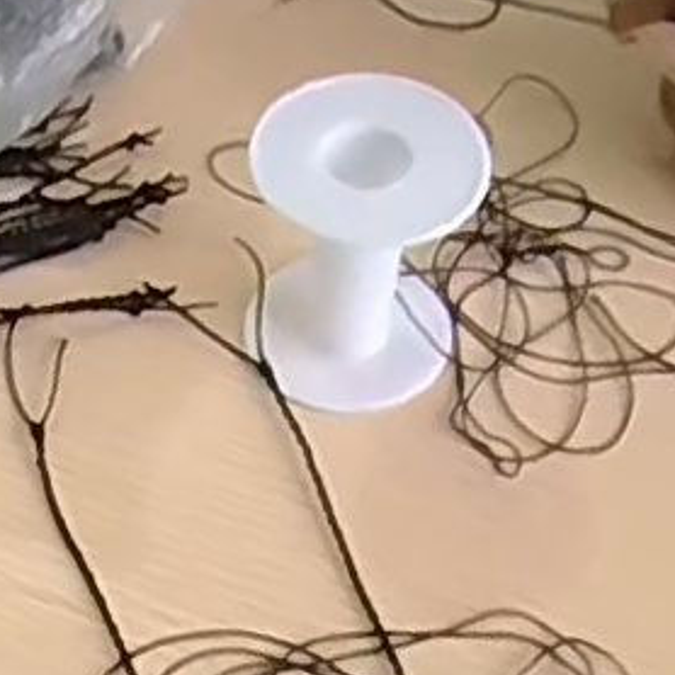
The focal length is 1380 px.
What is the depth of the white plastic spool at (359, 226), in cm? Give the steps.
Endpoints: (370, 72), (370, 413)
Real size ≈ 8.9 cm
Apparent size = 413 - 72 = 341 px
Depth = focal length · real size / apparent size = 1380 · 8.9 / 341 = 36.0 cm
